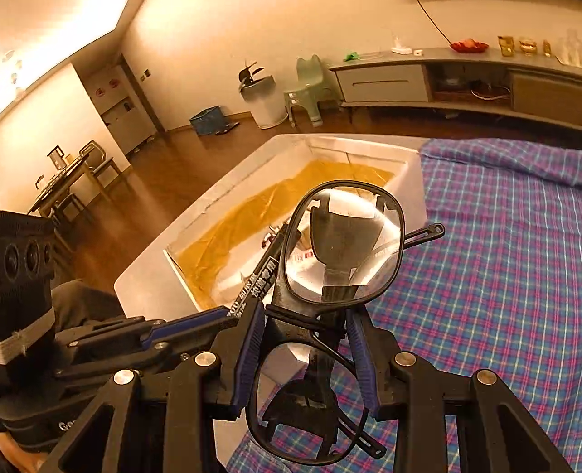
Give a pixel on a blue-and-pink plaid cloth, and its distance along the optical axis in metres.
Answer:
[531, 289], 0.247 metres

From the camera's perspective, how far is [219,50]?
8.256 ft

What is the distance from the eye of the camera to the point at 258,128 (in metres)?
2.750

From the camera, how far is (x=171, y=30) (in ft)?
8.727

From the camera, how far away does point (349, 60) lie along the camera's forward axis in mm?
1644

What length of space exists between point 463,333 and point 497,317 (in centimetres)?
4.7

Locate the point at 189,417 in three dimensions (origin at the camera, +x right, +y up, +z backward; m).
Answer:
(-0.024, -0.042, -0.052)

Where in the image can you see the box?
(196,216)

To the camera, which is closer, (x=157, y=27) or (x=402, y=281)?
(x=402, y=281)

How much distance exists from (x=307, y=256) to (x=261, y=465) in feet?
0.897

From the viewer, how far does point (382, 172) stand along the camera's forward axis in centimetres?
38.8

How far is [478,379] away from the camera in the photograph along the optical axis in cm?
5.8

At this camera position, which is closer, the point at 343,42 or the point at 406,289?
the point at 406,289

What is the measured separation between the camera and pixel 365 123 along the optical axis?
1812 mm

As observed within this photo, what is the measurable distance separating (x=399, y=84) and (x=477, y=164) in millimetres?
1267

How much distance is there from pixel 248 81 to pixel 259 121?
0.416 m

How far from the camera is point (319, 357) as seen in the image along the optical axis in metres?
0.105

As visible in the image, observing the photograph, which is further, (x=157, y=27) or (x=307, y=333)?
(x=157, y=27)

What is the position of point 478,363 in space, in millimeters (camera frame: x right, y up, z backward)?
(199, -137, -228)
